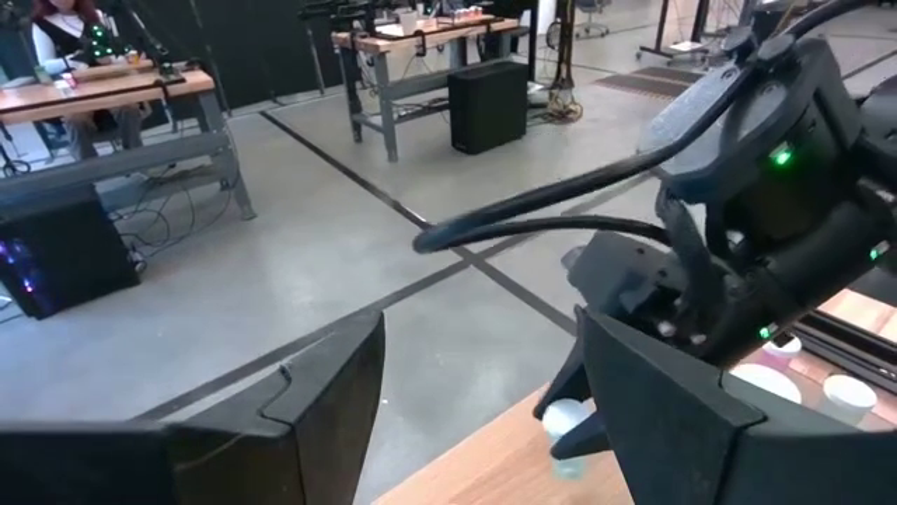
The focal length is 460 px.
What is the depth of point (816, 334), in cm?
60.6
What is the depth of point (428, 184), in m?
3.01
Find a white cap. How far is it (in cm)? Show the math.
Position in the image: (568, 413)
Edge pixels: (544, 429), (579, 403)
Size in the image = sqrt((579 - 544)**2 + (429 - 403)**2) = 44 px
Actual size ~ 2.7 cm
Distance from the camera = focal length * actual size / size in the image = 460 * 2.7 / 44 = 28.2 cm
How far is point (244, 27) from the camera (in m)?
4.17
